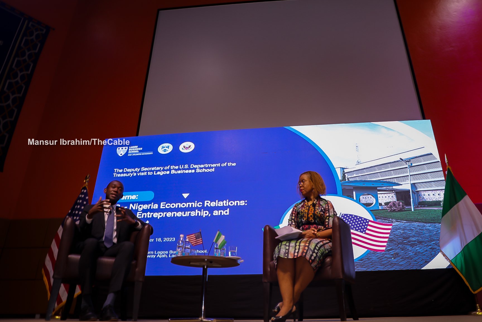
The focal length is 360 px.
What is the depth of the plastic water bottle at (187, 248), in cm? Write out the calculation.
Edges: (187, 239), (185, 255)
True span: about 14.9 cm
Span in the image = sqrt((187 - 185)^2 + (255 - 239)^2) = 16 px
Depth = focal length * true span / span in the image = 360 * 14.9 / 16 = 335.2 cm
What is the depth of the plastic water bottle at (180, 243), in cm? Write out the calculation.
Edges: (181, 234), (179, 256)
True span: about 20.2 cm
Span in the image = sqrt((181 - 179)^2 + (256 - 234)^2) = 22 px
Depth = focal length * true span / span in the image = 360 * 20.2 / 22 = 330.5 cm
